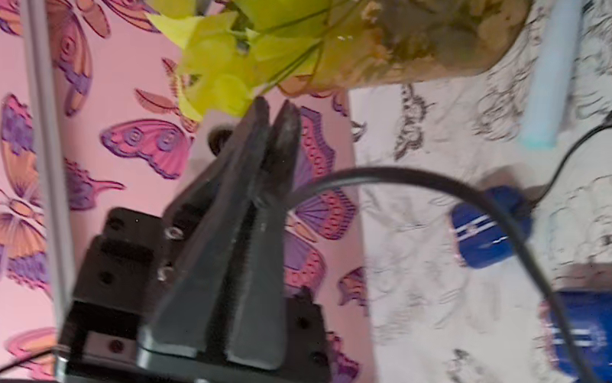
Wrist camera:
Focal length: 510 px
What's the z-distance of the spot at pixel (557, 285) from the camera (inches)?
approximately 15.5 inches

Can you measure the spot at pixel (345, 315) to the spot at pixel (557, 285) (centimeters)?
approximately 41.0 centimeters

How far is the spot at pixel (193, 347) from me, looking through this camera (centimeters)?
approximately 16.4 centimeters

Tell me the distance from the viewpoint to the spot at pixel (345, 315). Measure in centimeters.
approximately 76.8 centimeters

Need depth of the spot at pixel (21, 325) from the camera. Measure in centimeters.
approximately 62.9 centimeters

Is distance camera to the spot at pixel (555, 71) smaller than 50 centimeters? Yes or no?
yes

